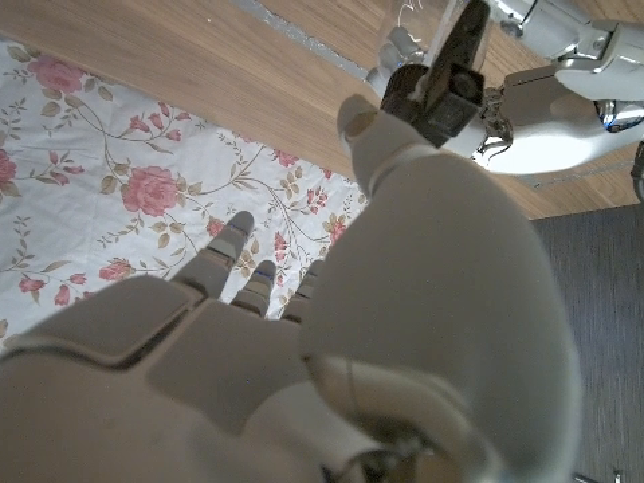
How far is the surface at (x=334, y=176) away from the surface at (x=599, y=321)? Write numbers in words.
One hundred sixty-nine centimetres.
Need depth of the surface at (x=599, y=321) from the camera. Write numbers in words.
One hundred fifty-two centimetres.
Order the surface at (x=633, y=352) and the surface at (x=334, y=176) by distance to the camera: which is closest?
The surface at (x=334, y=176).
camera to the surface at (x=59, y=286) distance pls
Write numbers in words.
Forty-two centimetres.
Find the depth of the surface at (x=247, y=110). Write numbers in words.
Fifty centimetres.
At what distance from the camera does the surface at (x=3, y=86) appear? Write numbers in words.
Forty-one centimetres.
